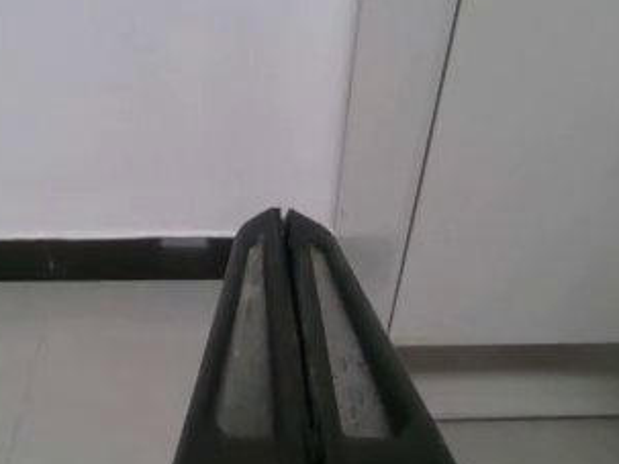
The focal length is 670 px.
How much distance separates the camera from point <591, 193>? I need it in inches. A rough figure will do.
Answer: Close to 22 inches.
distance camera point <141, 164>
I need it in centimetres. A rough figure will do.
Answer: About 73 centimetres.
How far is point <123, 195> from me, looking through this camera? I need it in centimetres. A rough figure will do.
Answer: It's 75 centimetres away.
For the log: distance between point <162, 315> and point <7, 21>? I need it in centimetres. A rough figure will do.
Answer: Estimated: 36 centimetres.
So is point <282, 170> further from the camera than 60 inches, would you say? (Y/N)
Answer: N.
